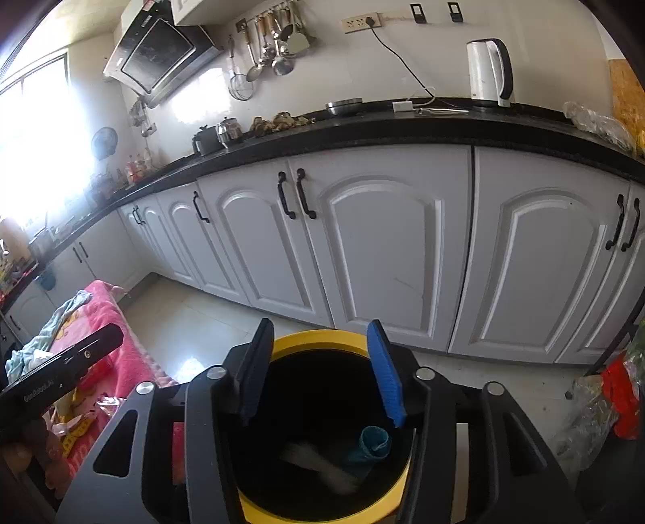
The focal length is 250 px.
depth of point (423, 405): 66 mm
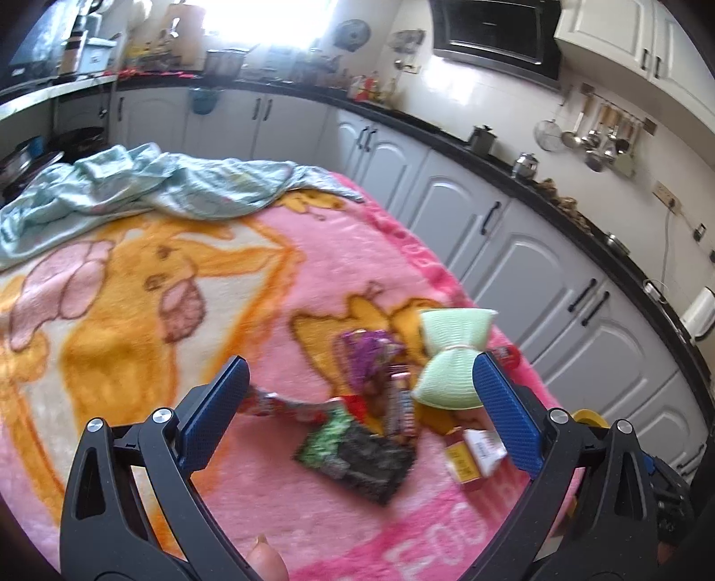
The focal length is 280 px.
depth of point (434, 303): 359 mm
